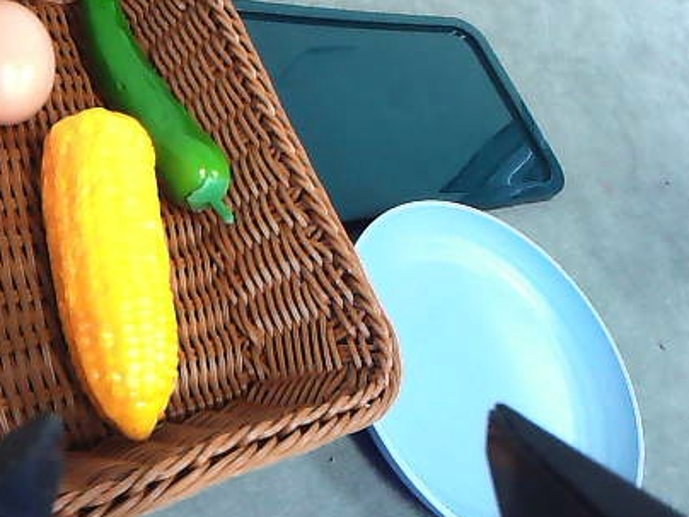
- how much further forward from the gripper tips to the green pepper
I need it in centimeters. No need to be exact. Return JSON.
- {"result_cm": 24}
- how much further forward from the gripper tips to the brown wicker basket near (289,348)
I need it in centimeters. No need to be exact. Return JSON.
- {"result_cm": 20}
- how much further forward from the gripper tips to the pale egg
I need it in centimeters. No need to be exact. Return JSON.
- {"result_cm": 23}
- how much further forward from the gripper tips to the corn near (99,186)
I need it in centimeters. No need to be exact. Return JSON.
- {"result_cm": 19}
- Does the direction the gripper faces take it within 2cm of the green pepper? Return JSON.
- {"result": false}
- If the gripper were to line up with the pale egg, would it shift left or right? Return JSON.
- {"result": "left"}
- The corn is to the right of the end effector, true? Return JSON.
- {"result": false}
